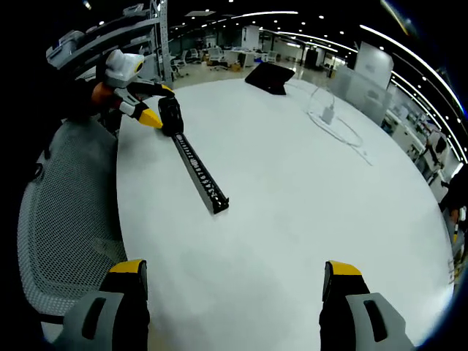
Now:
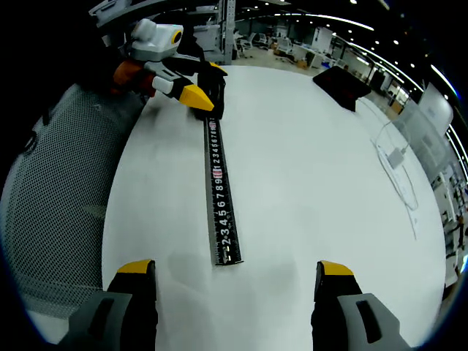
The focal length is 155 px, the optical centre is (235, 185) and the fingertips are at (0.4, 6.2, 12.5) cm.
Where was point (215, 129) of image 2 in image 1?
[182, 139]
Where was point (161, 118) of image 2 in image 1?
[137, 145]
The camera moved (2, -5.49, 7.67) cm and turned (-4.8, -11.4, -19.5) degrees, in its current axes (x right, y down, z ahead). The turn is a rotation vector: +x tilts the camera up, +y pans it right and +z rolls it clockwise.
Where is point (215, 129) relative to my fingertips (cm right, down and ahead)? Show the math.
In image 1: (182, 139)
Lens distortion: too large to triangulate
Depth by eye: about 22.1 cm
Right of the camera: about -3.0 cm
Down from the camera: about -8.4 cm
Offset = (right, down, depth) - fingertips = (-3.0, -8.4, 22.1) - (0.4, 6.2, 12.5) = (-3.4, -14.6, 9.6) cm
Would the fingertips close on that exact spot? no
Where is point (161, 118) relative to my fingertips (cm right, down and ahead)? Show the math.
In image 1: (137, 145)
Lens distortion: too large to triangulate
Depth by eye: about 24.9 cm
Right of the camera: about -13.8 cm
Down from the camera: about -12.7 cm
Offset = (right, down, depth) - fingertips = (-13.8, -12.7, 24.9) - (0.4, 6.2, 12.5) = (-14.2, -18.9, 12.4) cm
Would the fingertips close on that exact spot? no
